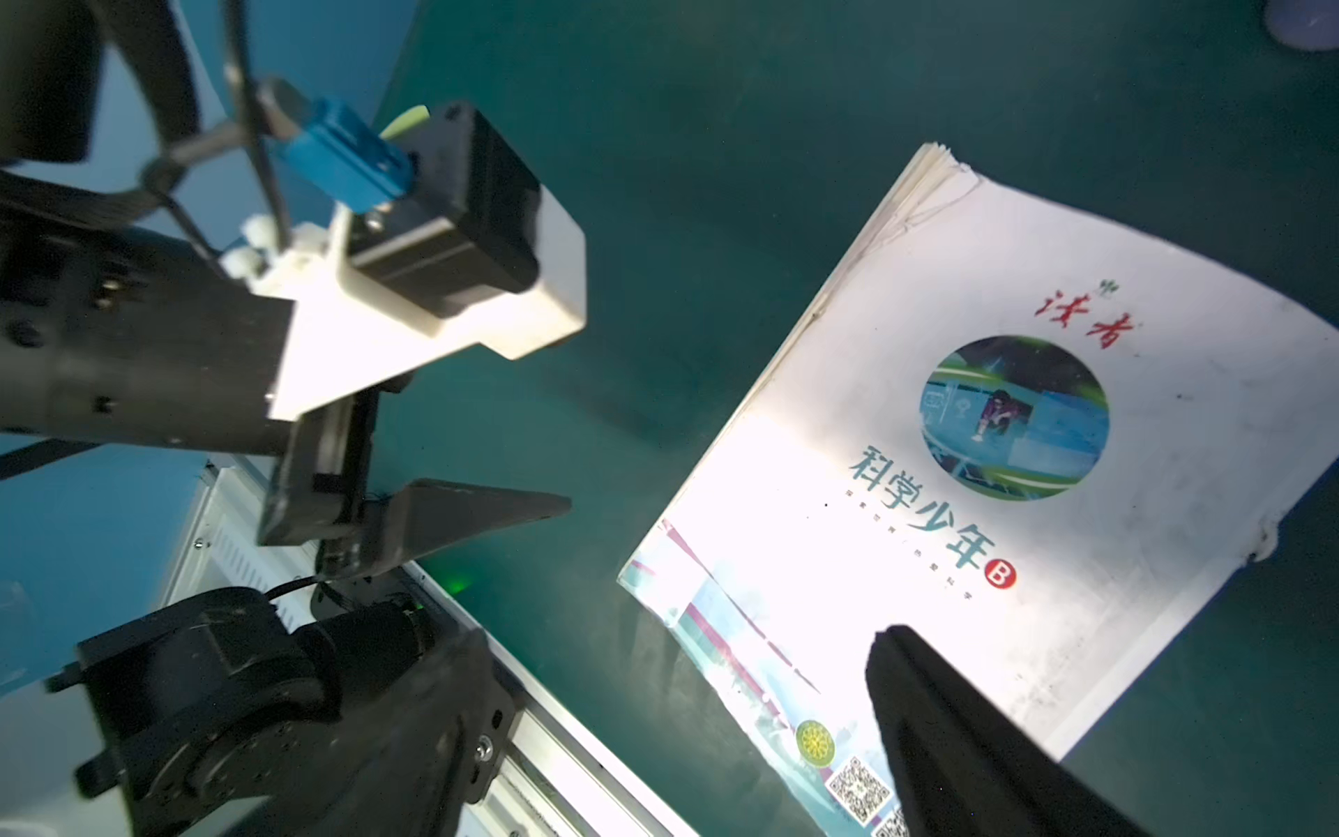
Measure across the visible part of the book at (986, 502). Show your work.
Real size ≈ 27.3 cm
Edges: (788, 784), (1169, 244)
Size in pixels = sqrt((1169 - 788)^2 + (784 - 244)^2) = 661 px
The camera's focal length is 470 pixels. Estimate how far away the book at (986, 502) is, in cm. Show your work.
Depth = focal length * real size / size in pixels = 470 * 27.3 / 661 = 19.4 cm
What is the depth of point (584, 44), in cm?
33.5
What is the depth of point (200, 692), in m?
0.196
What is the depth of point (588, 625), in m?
0.271
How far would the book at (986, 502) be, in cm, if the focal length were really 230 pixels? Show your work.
Depth = focal length * real size / size in pixels = 230 * 27.3 / 661 = 9.5 cm
